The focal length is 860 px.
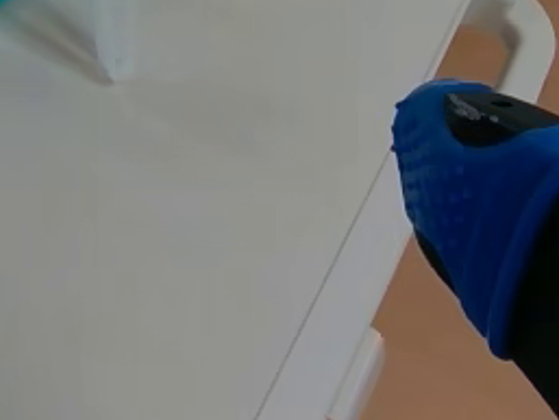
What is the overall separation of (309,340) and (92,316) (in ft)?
0.261

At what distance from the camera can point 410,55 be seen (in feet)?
1.288

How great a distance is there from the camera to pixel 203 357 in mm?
313

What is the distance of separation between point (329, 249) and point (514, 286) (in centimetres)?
24.3

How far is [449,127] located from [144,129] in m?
0.251

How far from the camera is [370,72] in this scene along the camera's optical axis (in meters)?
0.383

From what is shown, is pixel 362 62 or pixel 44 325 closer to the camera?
pixel 44 325

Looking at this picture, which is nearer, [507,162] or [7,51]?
[507,162]

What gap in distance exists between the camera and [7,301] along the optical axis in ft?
0.994

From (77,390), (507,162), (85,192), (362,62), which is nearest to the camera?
(507,162)

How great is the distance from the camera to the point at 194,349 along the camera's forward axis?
31.3 cm

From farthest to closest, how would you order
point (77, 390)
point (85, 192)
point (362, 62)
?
point (362, 62)
point (85, 192)
point (77, 390)

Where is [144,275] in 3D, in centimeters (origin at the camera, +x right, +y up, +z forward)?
(-5.0, -2.4, 32.0)

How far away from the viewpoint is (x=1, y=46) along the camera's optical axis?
34.4 cm

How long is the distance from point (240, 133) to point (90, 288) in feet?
0.297

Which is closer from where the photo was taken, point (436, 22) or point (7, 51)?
point (7, 51)

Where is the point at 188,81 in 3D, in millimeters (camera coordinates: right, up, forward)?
(-39, 54, 359)

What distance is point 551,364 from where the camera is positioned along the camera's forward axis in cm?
9.7

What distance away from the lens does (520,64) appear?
42.1 centimetres

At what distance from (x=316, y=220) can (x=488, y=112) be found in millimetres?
245

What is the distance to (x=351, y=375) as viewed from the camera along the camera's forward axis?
1.077ft

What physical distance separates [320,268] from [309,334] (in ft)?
0.086

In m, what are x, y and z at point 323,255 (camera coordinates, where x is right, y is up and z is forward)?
(0.016, -0.017, 0.341)
